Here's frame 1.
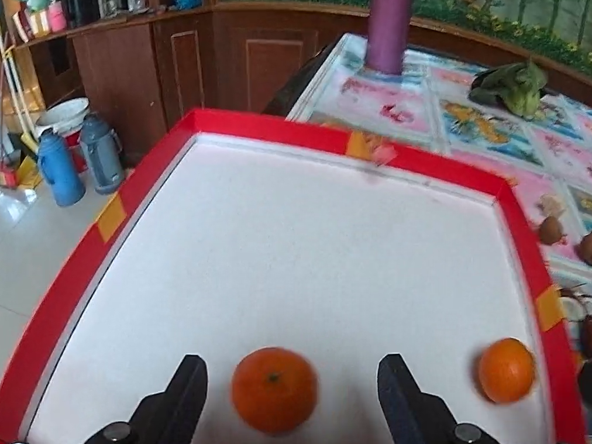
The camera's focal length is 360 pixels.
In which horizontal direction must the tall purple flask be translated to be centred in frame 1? left
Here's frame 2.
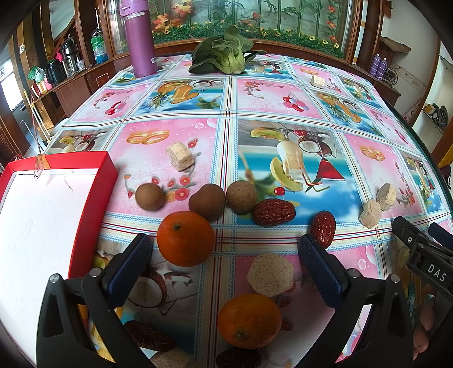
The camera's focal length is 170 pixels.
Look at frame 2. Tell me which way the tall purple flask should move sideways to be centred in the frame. right
